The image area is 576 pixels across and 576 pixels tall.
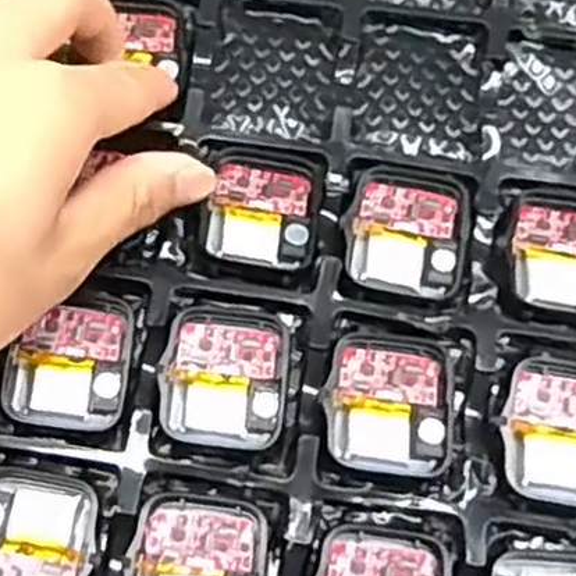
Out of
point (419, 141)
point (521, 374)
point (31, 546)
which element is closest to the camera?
point (31, 546)

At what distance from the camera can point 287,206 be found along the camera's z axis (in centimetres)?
30.4

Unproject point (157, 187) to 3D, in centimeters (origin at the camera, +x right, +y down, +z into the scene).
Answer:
(-3.9, -3.0, 27.5)

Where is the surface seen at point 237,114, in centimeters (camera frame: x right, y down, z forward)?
(-1.8, -5.9, 32.0)

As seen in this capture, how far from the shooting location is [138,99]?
0.276 m

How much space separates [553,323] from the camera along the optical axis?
0.972 ft

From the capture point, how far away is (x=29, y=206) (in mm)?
230

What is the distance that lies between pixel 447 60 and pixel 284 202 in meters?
0.083

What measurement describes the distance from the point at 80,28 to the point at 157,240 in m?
0.069

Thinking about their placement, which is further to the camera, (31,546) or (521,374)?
(521,374)

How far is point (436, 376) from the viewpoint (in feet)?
0.937

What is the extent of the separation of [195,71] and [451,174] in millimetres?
95

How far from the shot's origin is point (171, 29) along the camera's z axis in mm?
329

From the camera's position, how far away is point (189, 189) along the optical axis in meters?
0.285

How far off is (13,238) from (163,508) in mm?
88

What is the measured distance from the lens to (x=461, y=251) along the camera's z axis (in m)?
0.302

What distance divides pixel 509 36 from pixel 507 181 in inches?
2.20

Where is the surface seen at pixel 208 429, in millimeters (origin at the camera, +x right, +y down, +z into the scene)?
(-24, 42, 273)

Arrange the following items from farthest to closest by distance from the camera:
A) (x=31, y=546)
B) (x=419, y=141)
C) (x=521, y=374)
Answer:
(x=419, y=141) → (x=521, y=374) → (x=31, y=546)

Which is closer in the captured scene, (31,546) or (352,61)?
(31,546)

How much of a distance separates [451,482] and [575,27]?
0.168m

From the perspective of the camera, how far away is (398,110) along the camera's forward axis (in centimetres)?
32.7
